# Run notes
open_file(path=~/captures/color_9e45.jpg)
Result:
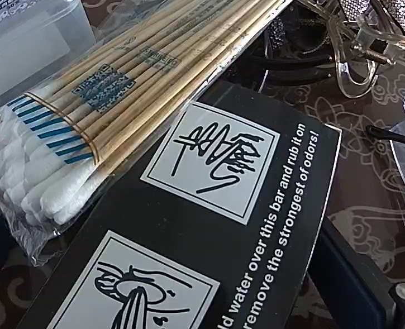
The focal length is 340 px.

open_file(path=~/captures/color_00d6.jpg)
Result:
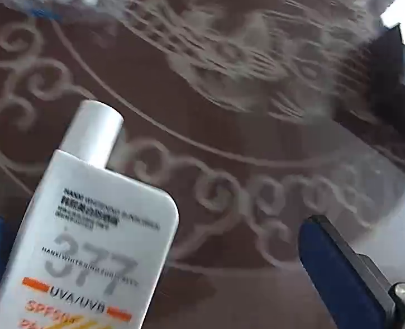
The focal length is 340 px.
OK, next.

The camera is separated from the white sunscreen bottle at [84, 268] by 4 inches.
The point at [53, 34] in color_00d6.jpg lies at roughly 5 inches from the camera.
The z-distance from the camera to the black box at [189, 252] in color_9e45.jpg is 3 inches.
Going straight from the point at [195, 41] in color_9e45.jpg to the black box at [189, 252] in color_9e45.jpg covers 3 inches.
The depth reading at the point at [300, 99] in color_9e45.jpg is 7 inches.
